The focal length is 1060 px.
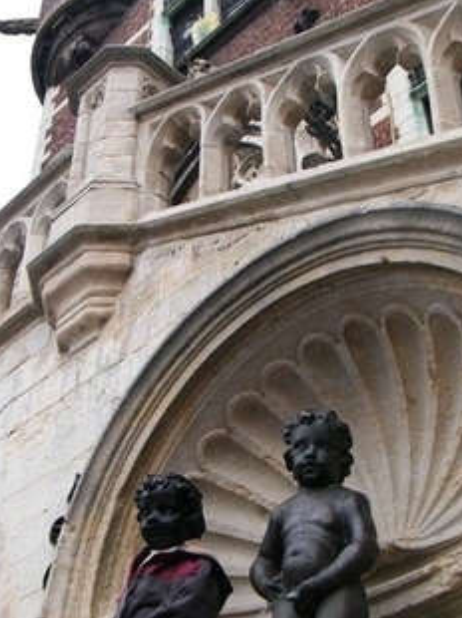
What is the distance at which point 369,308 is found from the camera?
4.55 metres

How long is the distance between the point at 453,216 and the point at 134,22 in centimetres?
1197

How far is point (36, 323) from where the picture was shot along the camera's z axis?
6.14 m

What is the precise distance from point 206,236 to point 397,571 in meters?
1.99

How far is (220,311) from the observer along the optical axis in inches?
186

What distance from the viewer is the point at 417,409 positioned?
179 inches

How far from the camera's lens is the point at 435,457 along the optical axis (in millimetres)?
4440

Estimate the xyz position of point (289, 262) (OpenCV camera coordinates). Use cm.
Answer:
(25, -20, 459)

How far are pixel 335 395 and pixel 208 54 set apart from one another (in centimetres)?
857

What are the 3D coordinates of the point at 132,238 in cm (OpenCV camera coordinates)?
(-52, -37, 564)

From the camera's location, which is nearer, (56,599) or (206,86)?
(56,599)

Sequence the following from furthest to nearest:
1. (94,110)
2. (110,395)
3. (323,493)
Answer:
(94,110), (110,395), (323,493)

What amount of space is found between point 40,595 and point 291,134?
2.56m

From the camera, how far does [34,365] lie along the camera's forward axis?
234 inches

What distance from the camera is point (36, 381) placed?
5816mm

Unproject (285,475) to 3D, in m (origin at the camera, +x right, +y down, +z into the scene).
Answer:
(0.25, 0.75, 4.73)

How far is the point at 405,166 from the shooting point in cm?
454

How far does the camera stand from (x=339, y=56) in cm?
536

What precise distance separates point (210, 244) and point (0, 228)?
244 centimetres

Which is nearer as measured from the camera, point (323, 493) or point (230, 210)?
point (323, 493)

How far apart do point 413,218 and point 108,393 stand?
1801 mm

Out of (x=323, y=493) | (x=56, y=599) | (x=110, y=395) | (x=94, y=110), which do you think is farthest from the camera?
(x=94, y=110)

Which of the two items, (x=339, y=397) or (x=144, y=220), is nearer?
(x=339, y=397)
